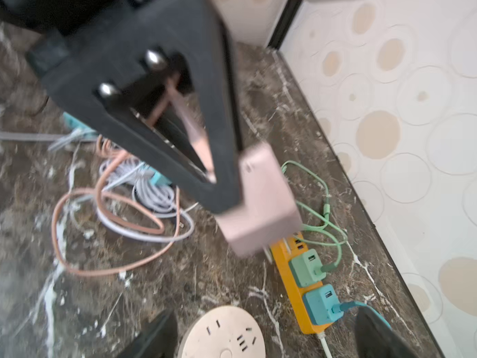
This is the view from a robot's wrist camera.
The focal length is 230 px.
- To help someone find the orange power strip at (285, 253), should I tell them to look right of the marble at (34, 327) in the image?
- Yes.
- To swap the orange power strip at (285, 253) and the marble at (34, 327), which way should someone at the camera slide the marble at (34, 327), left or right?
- Right.
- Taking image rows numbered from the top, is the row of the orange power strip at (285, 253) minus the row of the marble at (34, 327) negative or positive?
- Negative.
